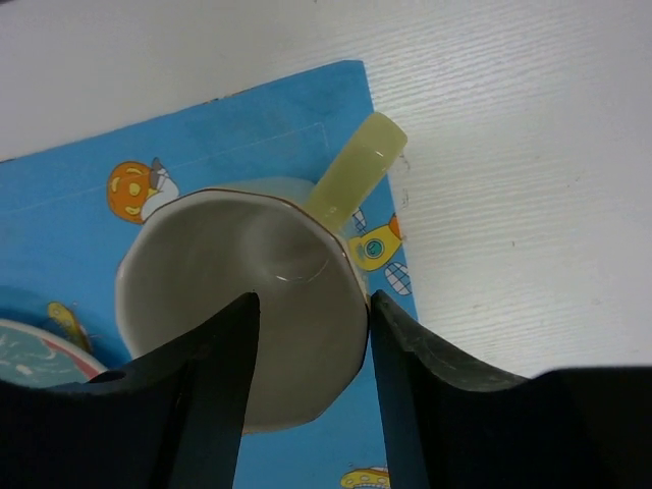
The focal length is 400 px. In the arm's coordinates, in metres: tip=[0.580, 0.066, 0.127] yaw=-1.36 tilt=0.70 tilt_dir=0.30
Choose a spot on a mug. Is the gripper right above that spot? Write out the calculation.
Mug: at (268, 236)
Going straight down, the gripper lands at: (325, 266)
Error right in the image ~ -0.028 m
Error up in the image ~ 0.015 m
Image right, in the arm's axes = (cos(yaw), sin(yaw)) = (cos(-1.36), sin(-1.36)) = (0.209, -0.978)
Image up, in the arm's axes = (-sin(yaw), cos(yaw)) = (0.978, 0.209)
Move = error right * image right + error up * image up = -0.028 * (0.209, -0.978) + 0.015 * (0.978, 0.209) = (0.009, 0.031) m
New position = tip + move = (0.580, 0.066) + (0.009, 0.031) = (0.589, 0.097) m
Length of the move = sqrt(0.009**2 + 0.031**2) = 0.032 m
Lined up (within 0.02 m)? 0.032 >= 0.02, so no
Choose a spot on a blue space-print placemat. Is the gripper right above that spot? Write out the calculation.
Blue space-print placemat: at (73, 216)
Going straight down, the gripper lands at: (325, 266)
Error right in the image ~ -0.154 m
Error up in the image ~ 0.023 m
Image right, in the arm's axes = (cos(yaw), sin(yaw)) = (cos(-1.36), sin(-1.36)) = (0.209, -0.978)
Image up, in the arm's axes = (-sin(yaw), cos(yaw)) = (0.978, 0.209)
Move = error right * image right + error up * image up = -0.154 * (0.209, -0.978) + 0.023 * (0.978, 0.209) = (-0.010, 0.155) m
New position = tip + move = (0.580, 0.066) + (-0.010, 0.155) = (0.570, 0.221) m
Length of the move = sqrt((-0.010)**2 + 0.155**2) = 0.155 m
Lined up (within 0.02 m)? 0.155 >= 0.02, so no
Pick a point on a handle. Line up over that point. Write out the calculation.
Handle: at (379, 140)
Going straight down, the gripper lands at: (325, 266)
Error right in the image ~ 0.028 m
Error up in the image ~ 0.063 m
Image right, in the arm's axes = (cos(yaw), sin(yaw)) = (cos(-1.36), sin(-1.36)) = (0.209, -0.978)
Image up, in the arm's axes = (-sin(yaw), cos(yaw)) = (0.978, 0.209)
Move = error right * image right + error up * image up = 0.028 * (0.209, -0.978) + 0.063 * (0.978, 0.209) = (0.067, -0.014) m
New position = tip + move = (0.580, 0.066) + (0.067, -0.014) = (0.647, 0.052) m
Length of the move = sqrt(0.067**2 + (-0.014)**2) = 0.068 m
Lined up already (within 0.02 m)? 0.068 >= 0.02, so no
